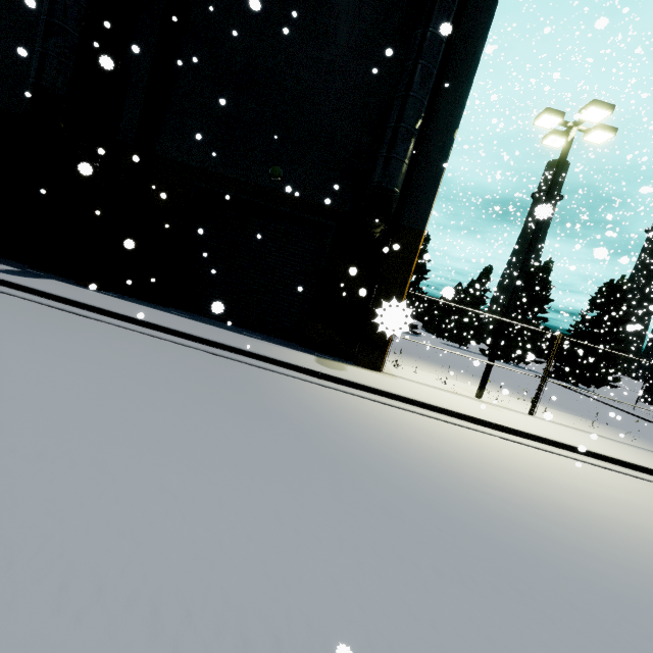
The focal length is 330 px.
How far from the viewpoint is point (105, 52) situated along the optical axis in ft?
35.6

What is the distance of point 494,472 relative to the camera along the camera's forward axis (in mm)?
6297

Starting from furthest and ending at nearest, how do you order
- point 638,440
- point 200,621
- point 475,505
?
1. point 638,440
2. point 475,505
3. point 200,621

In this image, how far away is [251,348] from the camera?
9164mm

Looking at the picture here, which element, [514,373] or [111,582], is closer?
[111,582]

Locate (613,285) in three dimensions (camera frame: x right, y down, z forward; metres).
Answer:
(30.98, -4.46, 35.22)

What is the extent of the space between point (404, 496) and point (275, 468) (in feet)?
6.07

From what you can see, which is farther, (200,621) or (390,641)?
(390,641)

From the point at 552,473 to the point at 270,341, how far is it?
330 inches

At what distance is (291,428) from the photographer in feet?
18.5

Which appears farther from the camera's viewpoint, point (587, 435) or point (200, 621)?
point (587, 435)

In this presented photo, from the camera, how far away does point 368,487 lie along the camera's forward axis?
4531mm

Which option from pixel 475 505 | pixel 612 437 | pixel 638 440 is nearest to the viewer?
pixel 475 505

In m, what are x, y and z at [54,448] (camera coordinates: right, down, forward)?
(-2.91, 1.30, 3.49)

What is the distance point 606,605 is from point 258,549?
12.8ft

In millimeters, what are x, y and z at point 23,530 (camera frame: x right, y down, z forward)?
(-2353, 1583, 2539)

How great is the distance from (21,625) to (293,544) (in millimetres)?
1956

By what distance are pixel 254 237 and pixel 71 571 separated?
34.8 feet

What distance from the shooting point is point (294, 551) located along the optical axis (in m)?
3.08

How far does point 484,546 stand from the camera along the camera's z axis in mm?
3980

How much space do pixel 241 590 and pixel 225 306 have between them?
1026 cm

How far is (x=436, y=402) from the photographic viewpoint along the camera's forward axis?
364 inches

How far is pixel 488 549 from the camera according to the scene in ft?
12.9
